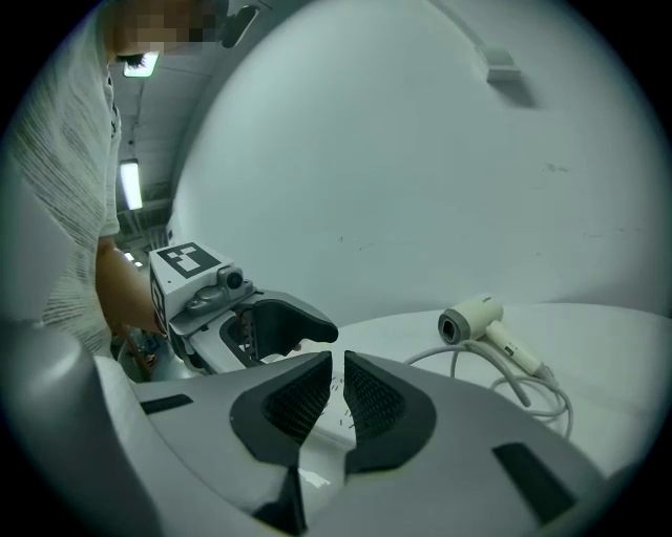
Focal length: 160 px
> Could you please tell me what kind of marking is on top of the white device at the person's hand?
It has a black-and-white square marker pattern, similar to a simple QR code.
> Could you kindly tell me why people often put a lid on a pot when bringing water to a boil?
A lid traps heat and steam, so the water boils faster.
> What's the camera's distance to the hair dryer at pixel x=473, y=318? In inches, please.
The distance from the camera to the hair dryer at pixel x=473, y=318 is 8.3 in.
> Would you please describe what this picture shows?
A fisheye view from a gripper shows its dark jaws over a white table with a hair dryer and its cord, while a person stands at the left by a second gripper device.
> Can you see whether the spot at x=371, y=158 or the spot at x=221, y=214 is farther from the camera?
Depth comparison of the spot at x=371, y=158 and the spot at x=221, y=214: the farther is the spot at x=221, y=214.
> From where the camera is, is the spot at x=456, y=389 the more distant one compared to the spot at x=294, y=325? True or false?
false
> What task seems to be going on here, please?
Handling items on a table with grippers
> Camera-to-spot at x=411, y=261 range? In inches, please.
The spot at x=411, y=261 has a depth from the camera of 15.0 in.
